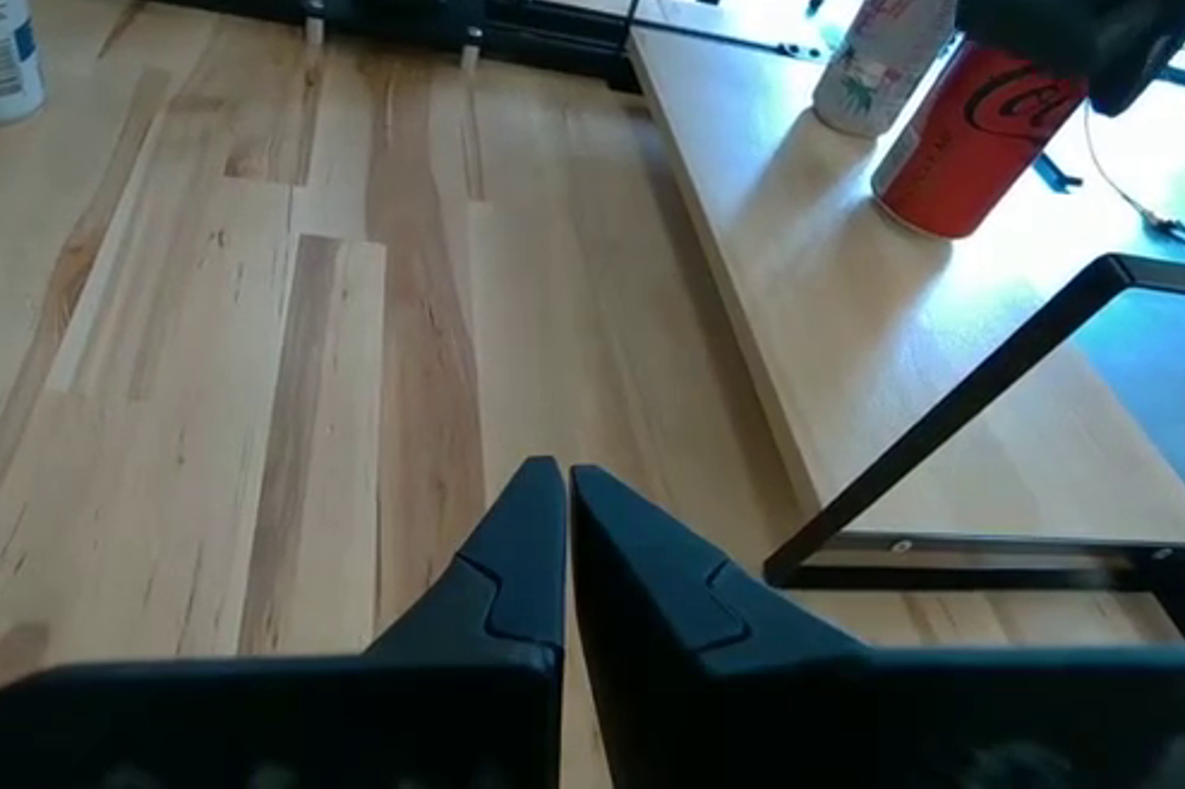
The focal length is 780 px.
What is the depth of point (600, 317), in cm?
40.7
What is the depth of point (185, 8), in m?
0.52
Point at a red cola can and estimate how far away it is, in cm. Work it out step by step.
Pixel: (999, 106)
Endpoints: (926, 98), (1020, 173)
Size in pixels = √((1020 - 926)² + (173 - 98)²) = 120 px
Physical size ≈ 6.5 cm
Distance = focal length × physical size / size in pixels = 780 × 6.5 / 120 = 42.2 cm
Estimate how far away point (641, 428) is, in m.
0.36
